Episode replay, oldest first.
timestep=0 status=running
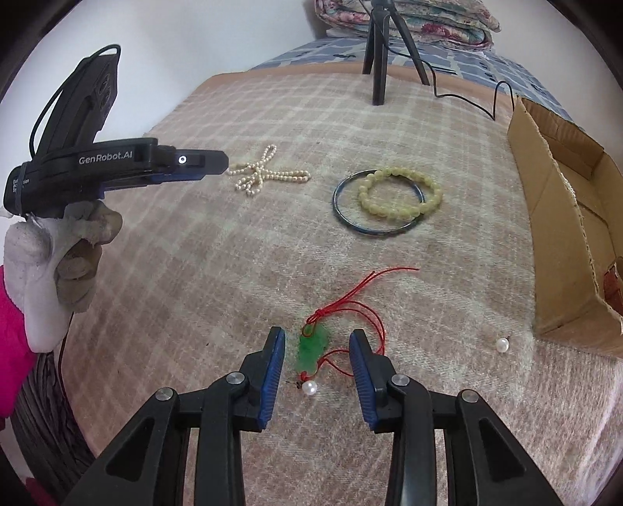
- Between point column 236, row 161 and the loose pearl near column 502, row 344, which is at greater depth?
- Given point column 236, row 161 and the loose pearl near column 502, row 344, the farther one from the lens is point column 236, row 161.
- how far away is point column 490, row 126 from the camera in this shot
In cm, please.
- Looking through the camera, point column 490, row 126 is about 20.0cm away.
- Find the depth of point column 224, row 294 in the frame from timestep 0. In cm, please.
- Looking through the camera, point column 224, row 294 in the frame from timestep 0 is about 15.8cm away.
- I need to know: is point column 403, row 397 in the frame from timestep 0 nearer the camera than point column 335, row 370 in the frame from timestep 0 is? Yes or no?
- yes
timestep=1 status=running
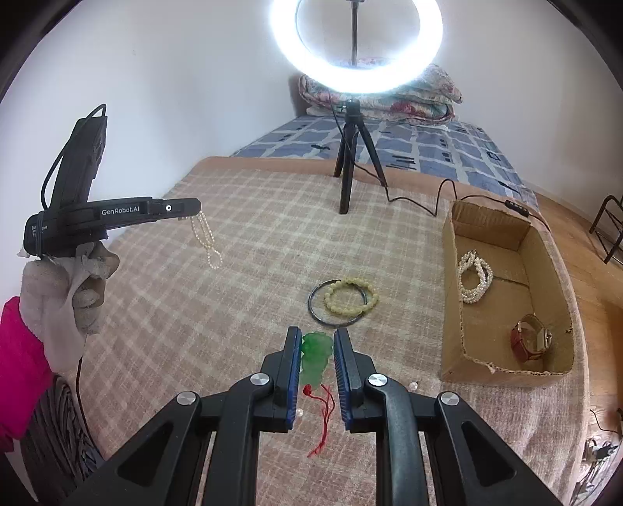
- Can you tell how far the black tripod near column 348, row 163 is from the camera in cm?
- In camera coordinates, the black tripod near column 348, row 163 has a depth of 38.2cm.
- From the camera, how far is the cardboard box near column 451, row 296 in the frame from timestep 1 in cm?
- The cardboard box near column 451, row 296 in the frame from timestep 1 is at a depth of 23.2cm.
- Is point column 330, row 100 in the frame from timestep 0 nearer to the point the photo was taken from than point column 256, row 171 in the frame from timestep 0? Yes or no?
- no
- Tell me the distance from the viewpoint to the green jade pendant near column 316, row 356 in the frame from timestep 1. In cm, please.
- The distance between the camera and the green jade pendant near column 316, row 356 in the frame from timestep 1 comes out to 11.9cm.
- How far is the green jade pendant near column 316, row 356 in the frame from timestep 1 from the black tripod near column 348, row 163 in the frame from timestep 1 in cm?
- The green jade pendant near column 316, row 356 in the frame from timestep 1 and the black tripod near column 348, row 163 in the frame from timestep 1 sit about 35.4cm from each other.
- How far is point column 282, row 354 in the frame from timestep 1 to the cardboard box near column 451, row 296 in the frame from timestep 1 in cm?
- The Euclidean distance from point column 282, row 354 in the frame from timestep 1 to the cardboard box near column 451, row 296 in the frame from timestep 1 measures 21.3cm.
